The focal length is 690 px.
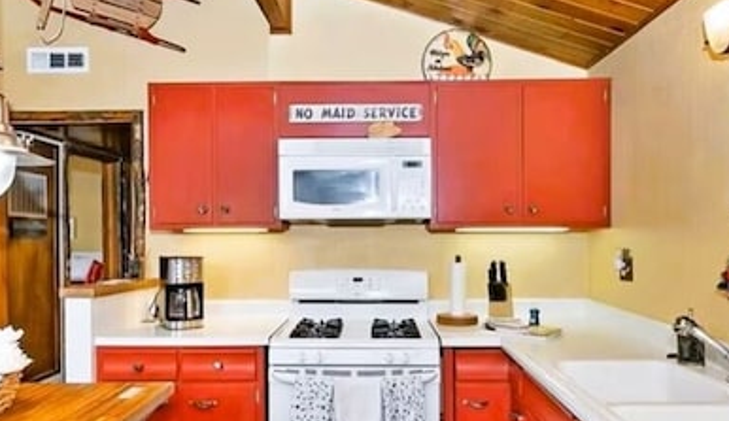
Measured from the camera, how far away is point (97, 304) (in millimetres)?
3158

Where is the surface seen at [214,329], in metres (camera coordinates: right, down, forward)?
(-0.72, 0.58, 3.32)

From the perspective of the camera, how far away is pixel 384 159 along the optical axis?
337cm

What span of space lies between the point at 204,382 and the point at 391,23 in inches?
83.9

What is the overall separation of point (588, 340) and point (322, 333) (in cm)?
121

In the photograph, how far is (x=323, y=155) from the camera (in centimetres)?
337

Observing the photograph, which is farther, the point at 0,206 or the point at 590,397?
the point at 0,206

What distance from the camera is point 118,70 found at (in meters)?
3.93

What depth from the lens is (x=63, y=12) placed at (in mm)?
3973

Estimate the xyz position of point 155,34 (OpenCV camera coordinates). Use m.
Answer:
(-1.15, -0.96, 3.93)

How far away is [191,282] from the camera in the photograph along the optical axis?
3.45 meters

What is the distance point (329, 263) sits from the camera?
3.80 metres

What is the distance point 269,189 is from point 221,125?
1.31 feet

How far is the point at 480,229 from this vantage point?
144 inches

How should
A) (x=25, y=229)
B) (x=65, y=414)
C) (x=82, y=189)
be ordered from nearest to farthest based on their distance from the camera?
1. (x=65, y=414)
2. (x=25, y=229)
3. (x=82, y=189)

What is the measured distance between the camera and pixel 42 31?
156 inches

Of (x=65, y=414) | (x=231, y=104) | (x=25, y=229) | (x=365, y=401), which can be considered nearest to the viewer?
(x=65, y=414)

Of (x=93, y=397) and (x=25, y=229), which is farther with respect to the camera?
(x=25, y=229)

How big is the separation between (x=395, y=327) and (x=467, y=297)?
57 centimetres

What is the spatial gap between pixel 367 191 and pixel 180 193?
953mm

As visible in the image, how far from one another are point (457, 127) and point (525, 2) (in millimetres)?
652

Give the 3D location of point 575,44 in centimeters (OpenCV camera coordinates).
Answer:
(104, -82, 347)

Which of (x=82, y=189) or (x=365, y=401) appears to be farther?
(x=82, y=189)
